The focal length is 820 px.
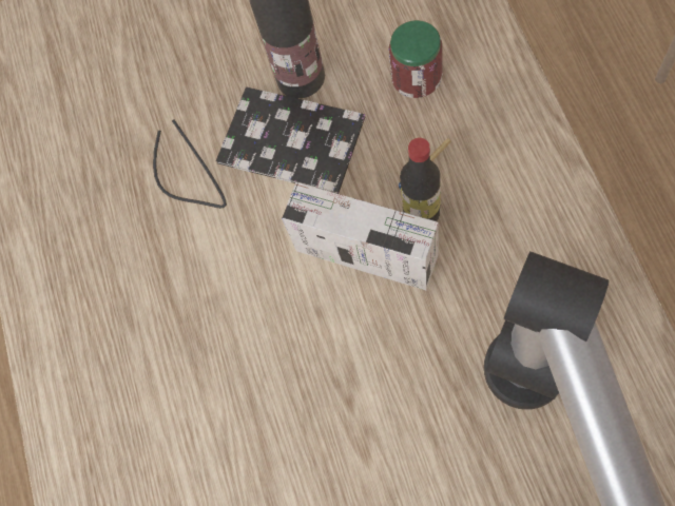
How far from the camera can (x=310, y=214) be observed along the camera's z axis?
1.21 metres

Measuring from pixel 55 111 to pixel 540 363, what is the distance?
3.189 feet

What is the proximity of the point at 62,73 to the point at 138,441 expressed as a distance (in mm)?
706

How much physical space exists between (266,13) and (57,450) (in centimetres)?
74.7

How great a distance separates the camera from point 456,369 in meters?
1.25

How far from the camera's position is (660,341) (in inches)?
48.56

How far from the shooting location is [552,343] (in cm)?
98.6

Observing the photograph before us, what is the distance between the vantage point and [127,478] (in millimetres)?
1250

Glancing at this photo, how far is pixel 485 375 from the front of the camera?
122.4cm

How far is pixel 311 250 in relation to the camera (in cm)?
131.3

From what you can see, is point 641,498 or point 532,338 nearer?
point 641,498

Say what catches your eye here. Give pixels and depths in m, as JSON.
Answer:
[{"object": "book", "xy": [291, 139], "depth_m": 1.410}, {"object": "jar", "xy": [416, 58], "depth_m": 1.320}, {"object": "bottle", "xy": [421, 182], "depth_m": 1.189}]

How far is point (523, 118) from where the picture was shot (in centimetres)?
138.5

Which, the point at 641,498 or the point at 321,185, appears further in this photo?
the point at 321,185

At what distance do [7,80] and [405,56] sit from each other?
756 mm

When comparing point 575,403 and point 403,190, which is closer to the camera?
point 575,403

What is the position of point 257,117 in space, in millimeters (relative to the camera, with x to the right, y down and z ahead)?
(-139, -237, 1432)

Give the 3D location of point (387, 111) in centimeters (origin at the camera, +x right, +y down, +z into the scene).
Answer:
(8.7, -24.5, 141.9)
